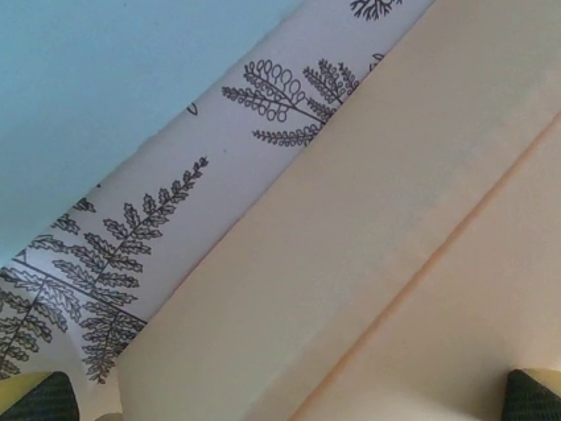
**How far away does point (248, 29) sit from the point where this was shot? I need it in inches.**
Maybe 3.5 inches.

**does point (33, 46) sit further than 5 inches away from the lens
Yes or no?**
no

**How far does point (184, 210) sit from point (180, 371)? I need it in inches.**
Roughly 1.2 inches in a straight line.

